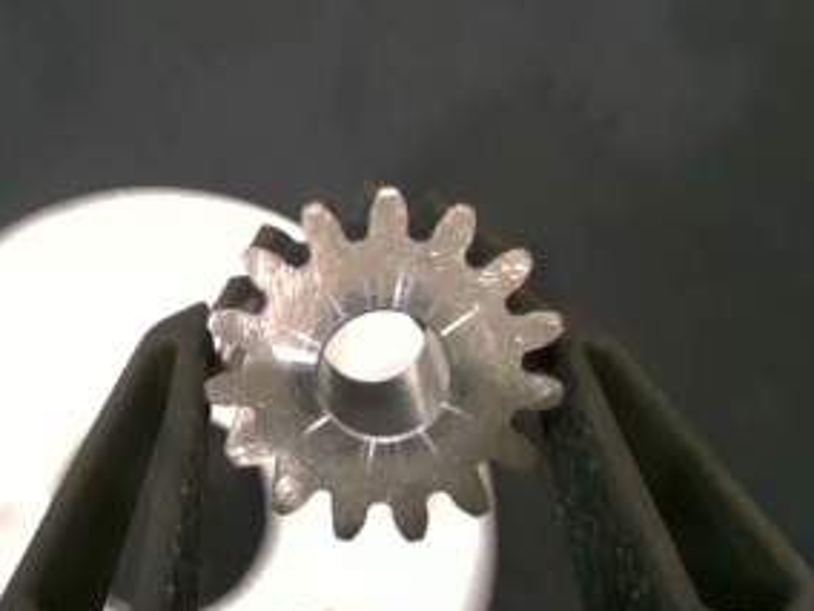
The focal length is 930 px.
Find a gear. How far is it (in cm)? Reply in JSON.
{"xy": [371, 434], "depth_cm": 10.9}
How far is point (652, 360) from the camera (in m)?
0.191
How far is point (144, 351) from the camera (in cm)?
10.7
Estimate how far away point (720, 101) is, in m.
0.185
